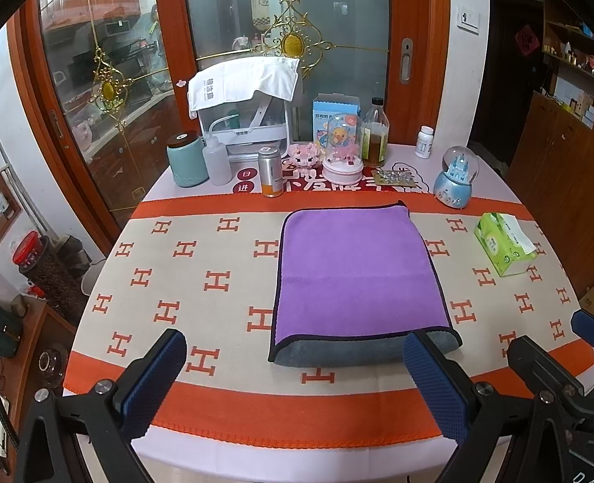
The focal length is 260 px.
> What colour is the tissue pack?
Green and white
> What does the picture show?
Dark robot arms reach over a table with a patterned cover, a cloth laid in the middle, and bottles, a can and ornaments along the back.
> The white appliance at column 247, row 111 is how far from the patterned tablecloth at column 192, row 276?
approx. 0.461 metres
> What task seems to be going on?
Folding or spreading a cloth
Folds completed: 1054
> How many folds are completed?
1054 folds
